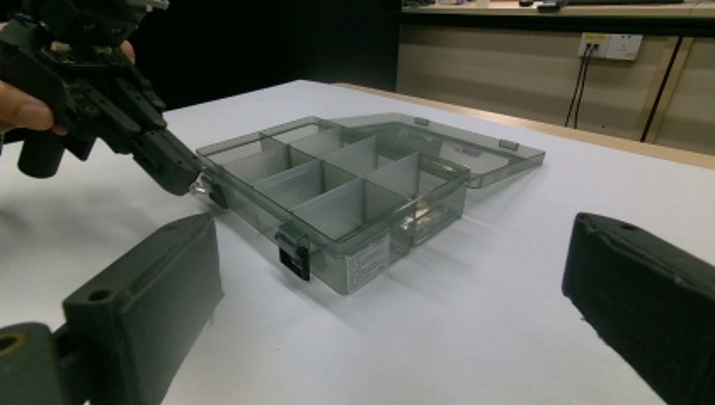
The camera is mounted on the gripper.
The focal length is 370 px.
The image puts the spot at (x=543, y=145) at a depth of 40.5 cm.
As for the spot at (x=668, y=17) and the spot at (x=445, y=19), the farther away is the spot at (x=445, y=19).
Looking at the spot at (x=469, y=334) and the spot at (x=518, y=43), what sits nearer the lens is the spot at (x=469, y=334).
The spot at (x=183, y=230) lies at roughly 7.5 cm from the camera.
The camera sees the spot at (x=583, y=344) at a depth of 18.4 cm.
As the crow flies, the spot at (x=445, y=19) to the spot at (x=518, y=43) is 33.3 cm.
The spot at (x=583, y=344) lies at a distance from the spot at (x=543, y=145) of about 27.4 cm.
